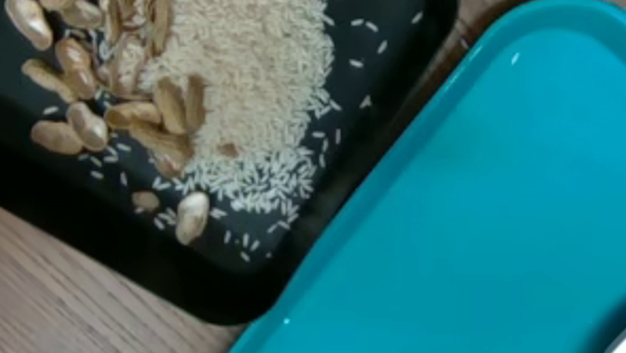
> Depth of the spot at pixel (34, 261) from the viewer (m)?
0.351 metres
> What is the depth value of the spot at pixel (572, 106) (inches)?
12.2 inches
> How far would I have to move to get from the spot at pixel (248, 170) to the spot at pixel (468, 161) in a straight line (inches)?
4.1 inches
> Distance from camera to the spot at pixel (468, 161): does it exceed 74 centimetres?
no
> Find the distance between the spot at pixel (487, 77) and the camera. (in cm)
31.0 centimetres
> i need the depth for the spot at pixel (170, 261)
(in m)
0.338 metres
